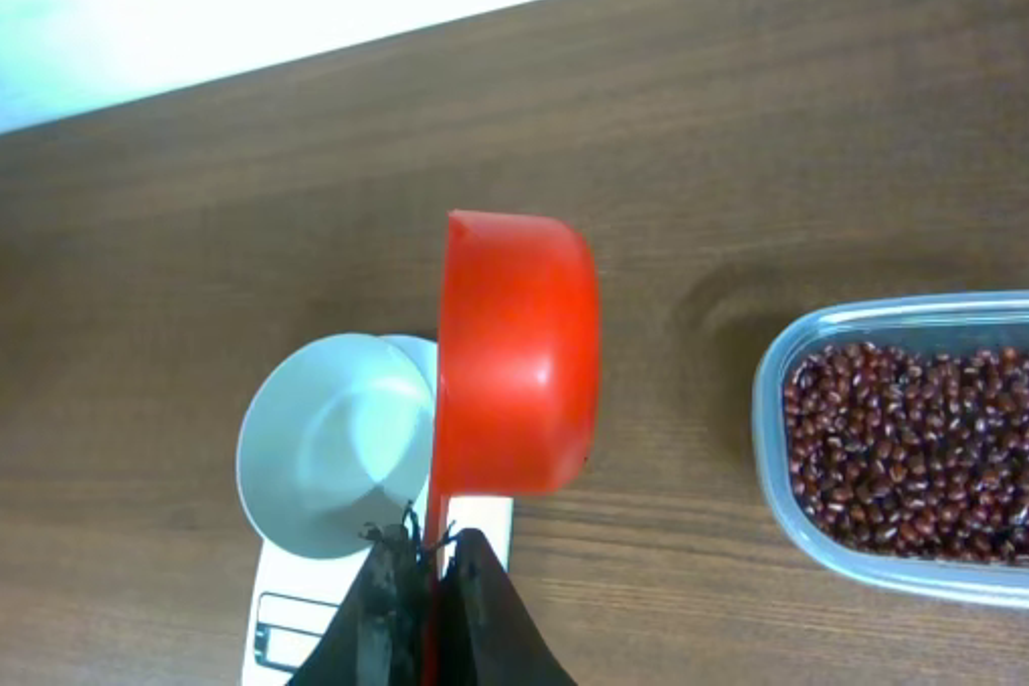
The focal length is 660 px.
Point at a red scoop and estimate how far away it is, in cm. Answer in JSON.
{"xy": [514, 353], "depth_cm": 9.2}
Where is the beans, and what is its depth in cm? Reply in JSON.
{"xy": [945, 454], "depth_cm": 27.1}
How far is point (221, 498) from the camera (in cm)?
45.7
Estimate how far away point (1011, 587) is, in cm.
23.2
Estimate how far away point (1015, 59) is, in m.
0.38
